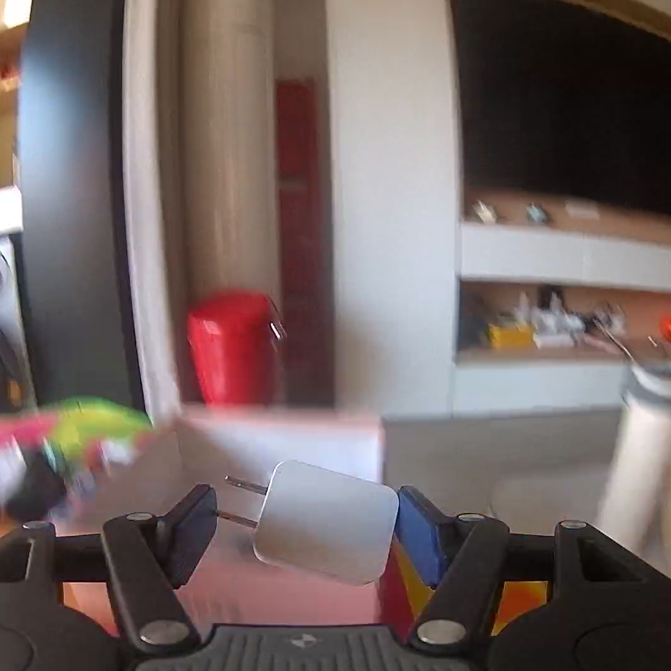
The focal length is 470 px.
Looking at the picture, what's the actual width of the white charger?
39 mm
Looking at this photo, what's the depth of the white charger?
132 mm
